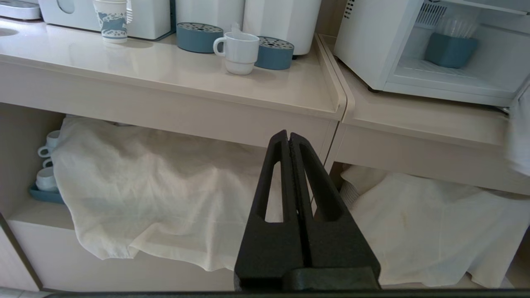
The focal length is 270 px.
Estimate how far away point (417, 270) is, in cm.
78.6
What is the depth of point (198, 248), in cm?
76.2
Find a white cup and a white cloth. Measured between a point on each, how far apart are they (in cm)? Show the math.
White cup: pixel (46, 183), depth ≈ 80.4 cm
White cloth: pixel (157, 185), depth ≈ 75.6 cm
Offset across the image ≈ 35.1 cm
Depth offset = 80.4 - 75.6 = 4.8 cm
Total distance = √(offset across the image² + depth offset²) = √(35.1² + 4.8²) = 35.4 cm
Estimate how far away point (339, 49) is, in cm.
79.8
